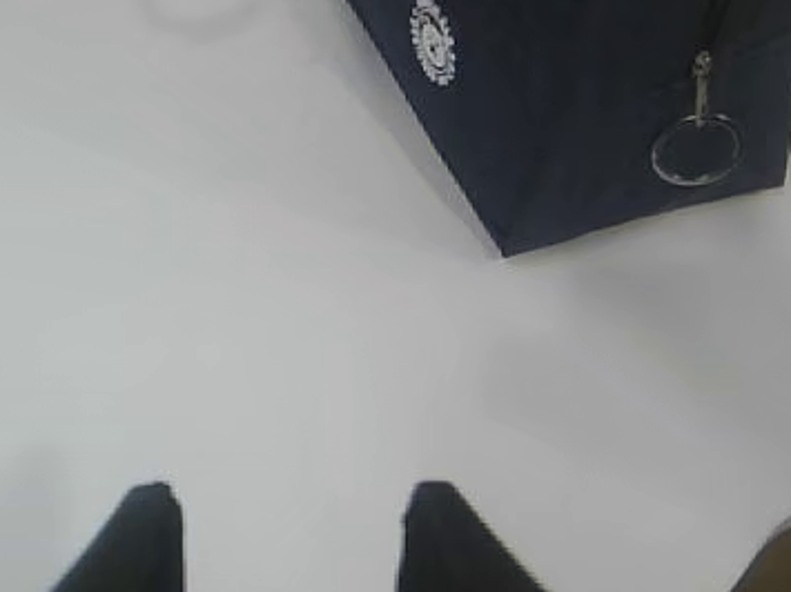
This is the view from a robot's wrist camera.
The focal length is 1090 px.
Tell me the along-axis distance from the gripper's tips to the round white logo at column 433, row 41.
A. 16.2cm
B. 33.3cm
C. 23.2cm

B.

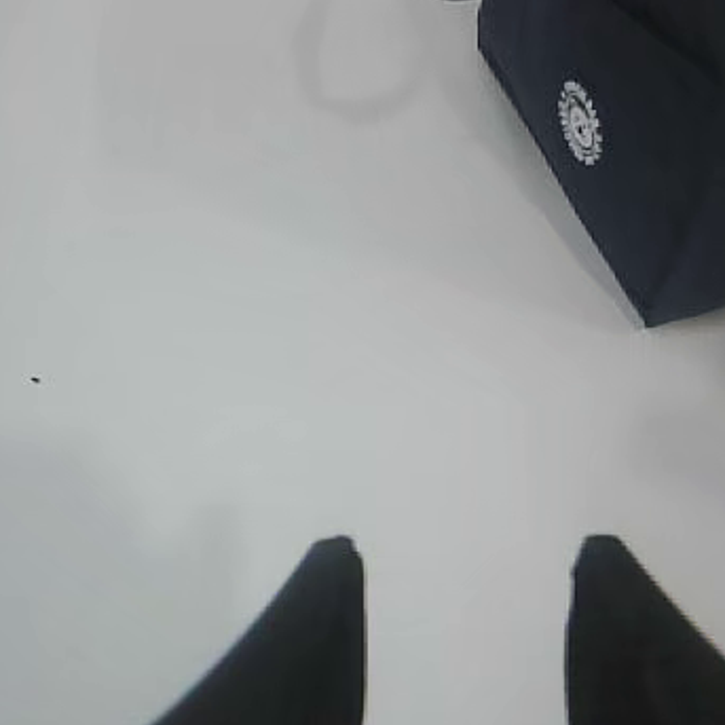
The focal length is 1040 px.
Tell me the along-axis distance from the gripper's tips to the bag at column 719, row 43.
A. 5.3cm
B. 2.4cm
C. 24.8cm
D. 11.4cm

C.

